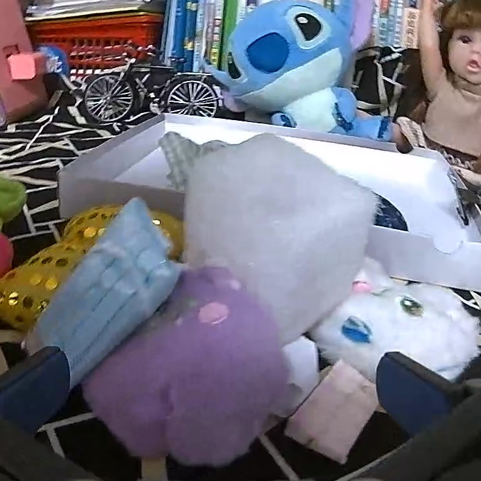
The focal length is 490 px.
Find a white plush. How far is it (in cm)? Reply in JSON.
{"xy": [271, 215], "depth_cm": 17.0}
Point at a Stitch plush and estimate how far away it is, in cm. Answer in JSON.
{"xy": [292, 50], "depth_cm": 47.8}
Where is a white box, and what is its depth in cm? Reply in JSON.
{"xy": [441, 250], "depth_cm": 28.1}
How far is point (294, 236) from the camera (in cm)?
16.8
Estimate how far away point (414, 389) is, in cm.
11.6
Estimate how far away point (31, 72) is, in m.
0.586
